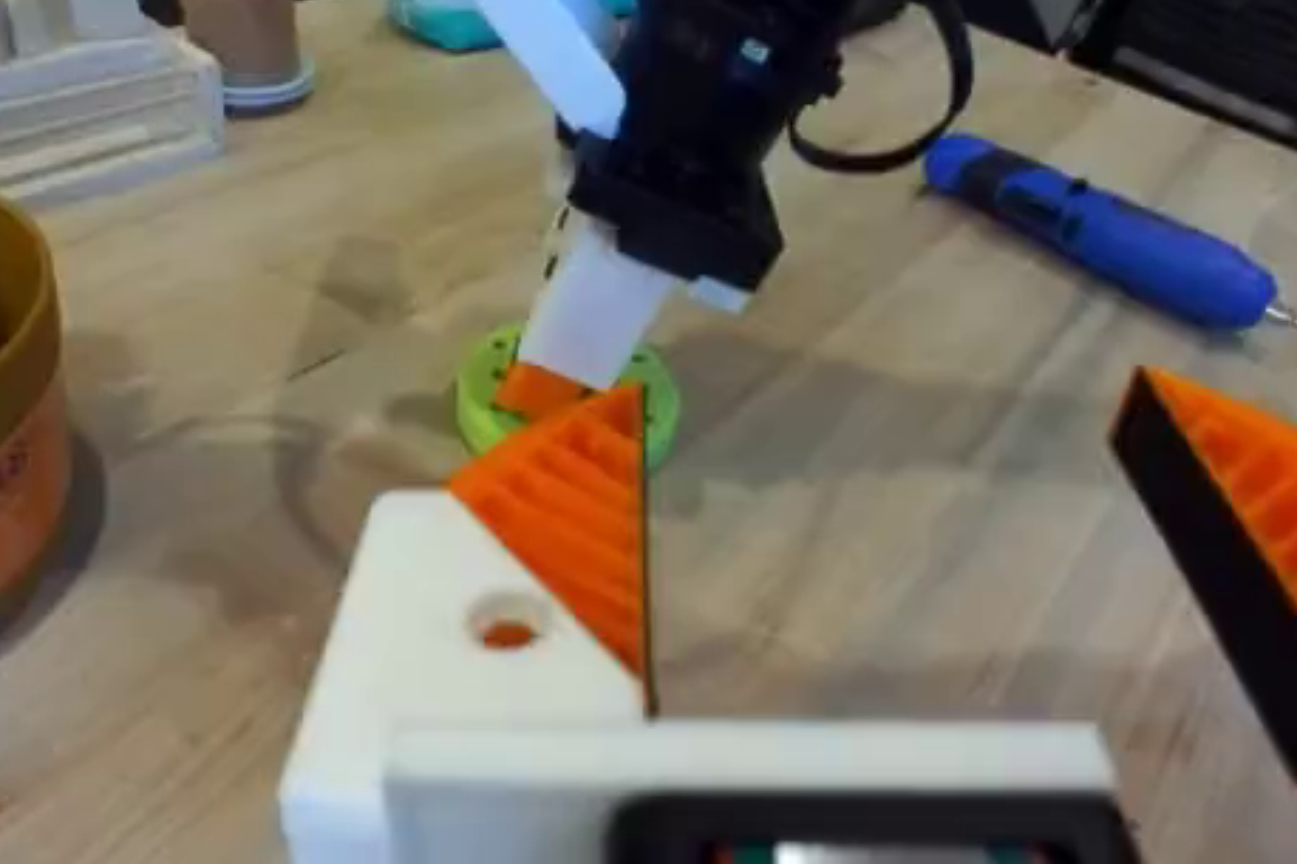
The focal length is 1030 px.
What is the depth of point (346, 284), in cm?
46.5
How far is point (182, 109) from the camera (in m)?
0.51
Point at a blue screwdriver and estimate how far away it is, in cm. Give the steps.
Pixel: (1156, 256)
Endpoints: (1104, 279), (1136, 204)
Size in pixels = sqrt((1136 - 1104)^2 + (279 - 204)^2) = 82 px
Real size ≈ 4.4 cm
Distance = focal length * real size / size in pixels = 1030 * 4.4 / 82 = 55.3 cm
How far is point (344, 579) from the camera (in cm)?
34.0
